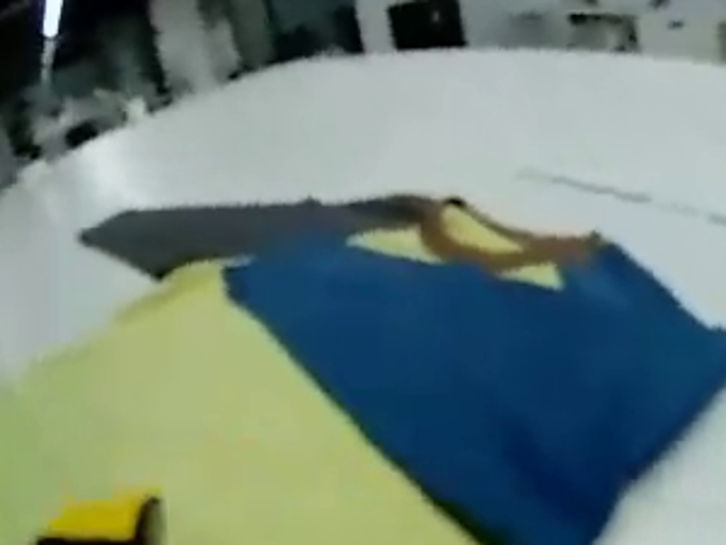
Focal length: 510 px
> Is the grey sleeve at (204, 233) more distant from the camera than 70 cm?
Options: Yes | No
No
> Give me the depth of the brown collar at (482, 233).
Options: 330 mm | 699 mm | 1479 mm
330 mm
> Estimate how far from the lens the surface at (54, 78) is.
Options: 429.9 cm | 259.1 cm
429.9 cm
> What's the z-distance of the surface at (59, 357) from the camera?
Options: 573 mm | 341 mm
341 mm
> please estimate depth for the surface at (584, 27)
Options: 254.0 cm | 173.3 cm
254.0 cm
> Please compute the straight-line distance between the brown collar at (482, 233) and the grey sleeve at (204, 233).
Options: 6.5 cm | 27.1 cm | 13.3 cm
27.1 cm
